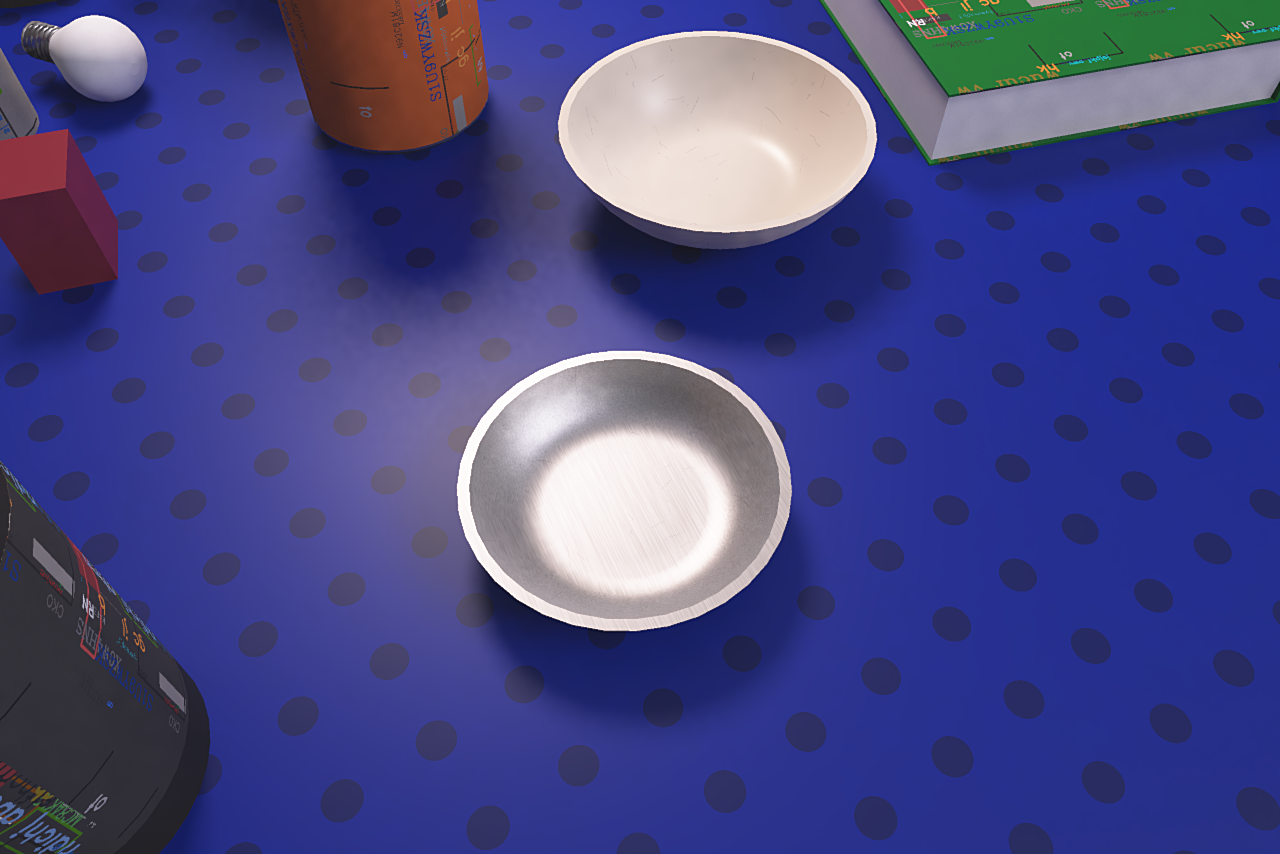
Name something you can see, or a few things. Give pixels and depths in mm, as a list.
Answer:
- bulb (91,55): 367 mm

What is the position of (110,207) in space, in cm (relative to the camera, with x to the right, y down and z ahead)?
(-17.8, -7.4, 34.6)

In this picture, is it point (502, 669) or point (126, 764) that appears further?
point (502, 669)

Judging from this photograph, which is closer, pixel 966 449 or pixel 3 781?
pixel 3 781

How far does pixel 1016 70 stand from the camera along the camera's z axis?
0.35 meters

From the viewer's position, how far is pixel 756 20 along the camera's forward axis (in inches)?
16.65

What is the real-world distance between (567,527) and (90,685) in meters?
0.12

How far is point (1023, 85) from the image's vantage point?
353mm

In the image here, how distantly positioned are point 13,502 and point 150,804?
83mm

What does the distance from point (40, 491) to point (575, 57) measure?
24.8 cm

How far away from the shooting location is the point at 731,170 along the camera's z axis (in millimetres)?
361

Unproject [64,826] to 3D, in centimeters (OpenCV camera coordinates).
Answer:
(-11.1, 7.7, 19.7)

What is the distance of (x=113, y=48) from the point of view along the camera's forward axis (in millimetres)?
369

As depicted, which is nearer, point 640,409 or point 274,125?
point 640,409

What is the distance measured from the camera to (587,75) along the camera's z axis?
13.84 inches

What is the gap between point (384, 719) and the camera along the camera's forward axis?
24.8 centimetres

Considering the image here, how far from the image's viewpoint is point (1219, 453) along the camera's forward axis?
11.60 inches

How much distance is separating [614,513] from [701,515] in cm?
2.3
